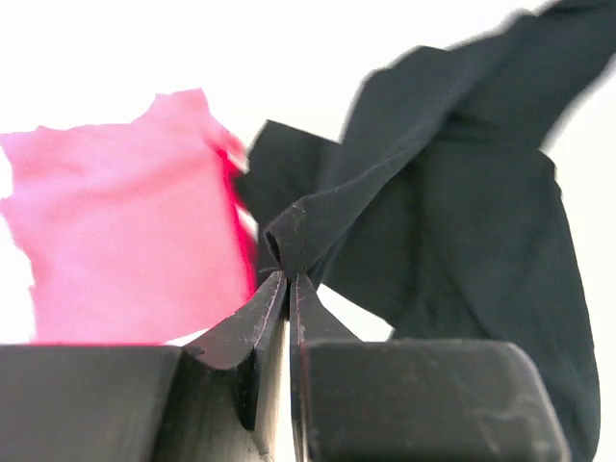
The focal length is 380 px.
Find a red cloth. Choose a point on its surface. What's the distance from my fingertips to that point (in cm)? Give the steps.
Where the fingertips would meet: pixel (290, 280), depth: about 14.9 cm
Red cloth: pixel (120, 214), depth: about 36.3 cm
Forward = object depth - fingertip depth = 36.3 - 14.9 = 21.4 cm
Right of the fingertips: about -17.2 cm
Down from the fingertips: about -3.9 cm
Straight-line distance = sqrt(forward^2 + right^2 + down^2) = sqrt(21.4^2 + (-17.2)^2 + (-3.9)^2) = 27.7 cm
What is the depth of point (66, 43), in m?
0.412
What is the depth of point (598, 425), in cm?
35.3
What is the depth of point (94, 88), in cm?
40.5
